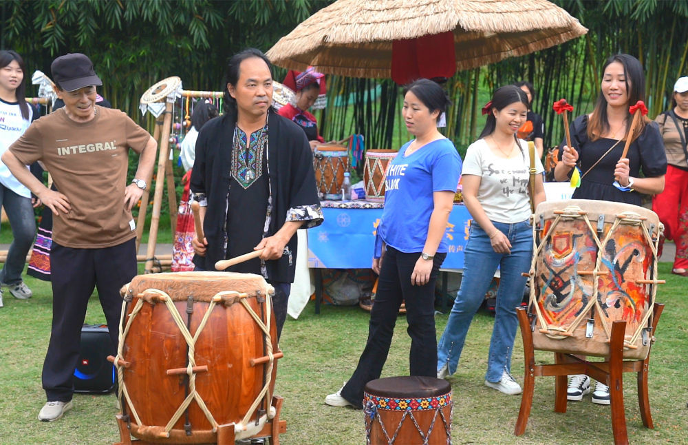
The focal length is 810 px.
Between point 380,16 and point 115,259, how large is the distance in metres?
2.83

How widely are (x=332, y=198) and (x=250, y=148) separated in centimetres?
282

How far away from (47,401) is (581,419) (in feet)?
8.40

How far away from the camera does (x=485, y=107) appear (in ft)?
14.2

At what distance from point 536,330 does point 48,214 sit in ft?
13.4

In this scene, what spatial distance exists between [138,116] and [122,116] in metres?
5.72

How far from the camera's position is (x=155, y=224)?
6.48 meters

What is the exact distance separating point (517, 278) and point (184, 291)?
6.54 feet

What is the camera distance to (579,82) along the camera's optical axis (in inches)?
406

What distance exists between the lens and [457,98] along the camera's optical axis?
9.35 metres

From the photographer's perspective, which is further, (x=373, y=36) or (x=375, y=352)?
(x=373, y=36)

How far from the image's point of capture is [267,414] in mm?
3014

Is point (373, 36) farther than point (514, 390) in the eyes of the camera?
Yes

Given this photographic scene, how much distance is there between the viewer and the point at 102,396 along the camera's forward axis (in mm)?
4191

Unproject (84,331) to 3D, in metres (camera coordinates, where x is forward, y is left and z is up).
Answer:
(4.23, 1.35, -0.57)

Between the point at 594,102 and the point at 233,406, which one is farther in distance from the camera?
the point at 594,102

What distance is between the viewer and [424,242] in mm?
3781

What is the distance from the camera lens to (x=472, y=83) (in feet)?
31.3

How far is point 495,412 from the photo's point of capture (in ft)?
12.9

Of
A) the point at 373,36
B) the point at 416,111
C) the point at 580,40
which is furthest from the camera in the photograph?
the point at 580,40

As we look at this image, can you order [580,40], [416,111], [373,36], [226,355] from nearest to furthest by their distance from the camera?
[226,355] < [416,111] < [373,36] < [580,40]

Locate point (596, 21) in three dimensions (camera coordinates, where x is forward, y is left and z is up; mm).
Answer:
(8414, -2615, 2074)

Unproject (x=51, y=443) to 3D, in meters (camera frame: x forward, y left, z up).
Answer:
(3.51, 1.26, -0.95)
